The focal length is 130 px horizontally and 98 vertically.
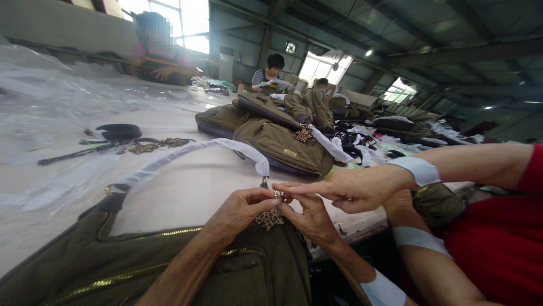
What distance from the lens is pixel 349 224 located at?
1.023 feet

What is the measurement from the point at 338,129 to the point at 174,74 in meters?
1.534

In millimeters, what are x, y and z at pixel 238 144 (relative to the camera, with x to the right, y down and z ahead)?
(-86, -26, 333)

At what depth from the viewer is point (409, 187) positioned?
19.6 cm

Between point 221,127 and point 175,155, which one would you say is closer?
point 175,155

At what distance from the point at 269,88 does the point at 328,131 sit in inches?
51.49

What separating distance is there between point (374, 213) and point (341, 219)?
0.107m

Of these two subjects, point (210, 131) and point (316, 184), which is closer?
point (316, 184)

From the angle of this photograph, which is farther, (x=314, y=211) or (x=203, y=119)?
(x=203, y=119)

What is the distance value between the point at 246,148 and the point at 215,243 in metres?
0.230

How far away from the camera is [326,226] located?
19.6cm

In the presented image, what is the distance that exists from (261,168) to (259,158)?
30 mm

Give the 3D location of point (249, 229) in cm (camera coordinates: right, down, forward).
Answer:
(-3.8, 17.1, 22.1)

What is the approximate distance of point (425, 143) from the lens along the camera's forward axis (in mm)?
972

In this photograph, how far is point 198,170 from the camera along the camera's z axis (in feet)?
1.197

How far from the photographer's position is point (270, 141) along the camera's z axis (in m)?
0.378

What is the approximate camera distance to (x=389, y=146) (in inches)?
33.68

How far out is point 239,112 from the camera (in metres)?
0.520

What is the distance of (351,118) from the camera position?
1.378 m

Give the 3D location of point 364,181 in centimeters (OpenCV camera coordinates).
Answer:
(13.6, 5.8, 19.6)

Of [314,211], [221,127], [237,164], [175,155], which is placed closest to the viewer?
[314,211]

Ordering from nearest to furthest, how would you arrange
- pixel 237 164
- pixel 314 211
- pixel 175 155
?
pixel 314 211 < pixel 175 155 < pixel 237 164

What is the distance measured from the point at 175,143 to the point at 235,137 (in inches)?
8.60
